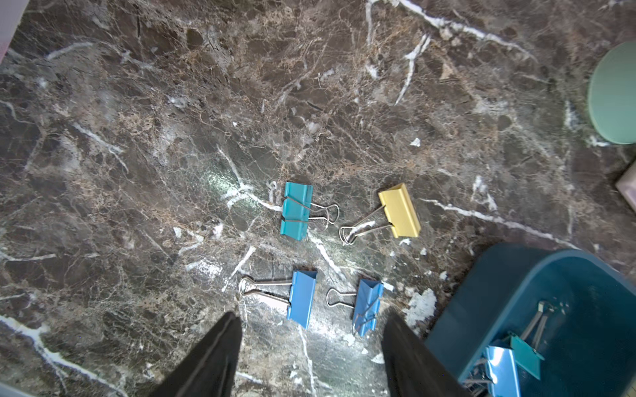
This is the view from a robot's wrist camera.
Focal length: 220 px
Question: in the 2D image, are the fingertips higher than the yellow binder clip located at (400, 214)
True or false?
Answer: False.

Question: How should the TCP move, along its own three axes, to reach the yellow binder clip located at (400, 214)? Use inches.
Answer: Move 3.6 in right, 1.1 in down and 5.2 in forward.

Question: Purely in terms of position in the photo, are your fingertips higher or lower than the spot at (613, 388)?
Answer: The fingertips are higher in the photo.

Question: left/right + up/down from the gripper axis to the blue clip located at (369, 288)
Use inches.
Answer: To center the blue clip located at (369, 288) on the tool axis, the gripper moves 2.4 in right and 3.6 in down.

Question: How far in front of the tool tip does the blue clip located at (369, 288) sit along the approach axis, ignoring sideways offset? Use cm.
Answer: That'd be 10.1 cm.

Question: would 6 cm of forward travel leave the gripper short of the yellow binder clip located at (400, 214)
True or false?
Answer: true

